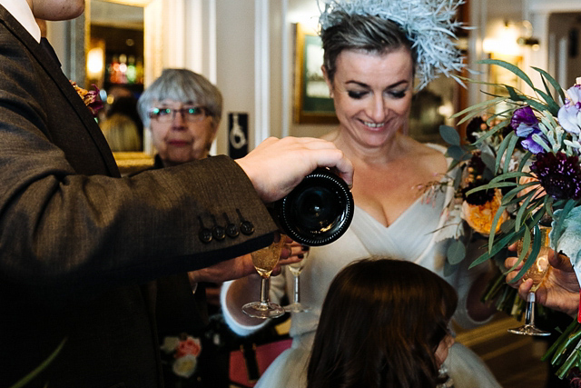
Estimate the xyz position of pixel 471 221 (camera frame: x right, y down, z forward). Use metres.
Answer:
(0.43, 0.06, 2.14)

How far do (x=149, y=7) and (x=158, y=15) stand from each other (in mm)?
54

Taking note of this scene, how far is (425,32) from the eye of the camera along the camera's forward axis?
99.0 inches

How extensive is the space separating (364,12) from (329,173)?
1.28 m

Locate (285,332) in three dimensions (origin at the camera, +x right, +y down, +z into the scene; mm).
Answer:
(-22, 643, 4254)

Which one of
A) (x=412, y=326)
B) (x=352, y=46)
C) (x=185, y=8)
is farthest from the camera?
(x=185, y=8)

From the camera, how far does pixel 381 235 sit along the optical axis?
8.26ft

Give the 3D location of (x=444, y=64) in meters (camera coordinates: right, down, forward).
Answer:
(0.43, -0.36, 2.55)

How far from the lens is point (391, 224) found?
99.7 inches

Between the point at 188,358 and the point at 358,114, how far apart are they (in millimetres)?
1217

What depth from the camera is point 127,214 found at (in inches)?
37.7

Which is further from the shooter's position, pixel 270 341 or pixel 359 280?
pixel 270 341

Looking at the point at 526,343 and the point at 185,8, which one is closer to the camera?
the point at 185,8

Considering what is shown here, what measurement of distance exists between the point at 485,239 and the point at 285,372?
0.65 meters

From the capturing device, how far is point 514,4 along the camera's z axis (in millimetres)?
7736

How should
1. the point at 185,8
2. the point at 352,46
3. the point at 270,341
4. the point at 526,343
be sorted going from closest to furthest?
the point at 352,46 < the point at 270,341 < the point at 185,8 < the point at 526,343

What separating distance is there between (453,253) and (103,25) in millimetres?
2362

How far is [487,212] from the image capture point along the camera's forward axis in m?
2.12

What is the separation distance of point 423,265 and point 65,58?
2.11 m

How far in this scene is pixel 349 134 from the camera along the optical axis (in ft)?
8.60

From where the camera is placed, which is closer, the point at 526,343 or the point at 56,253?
the point at 56,253

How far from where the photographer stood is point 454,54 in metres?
2.60

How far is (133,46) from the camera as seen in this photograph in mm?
4191
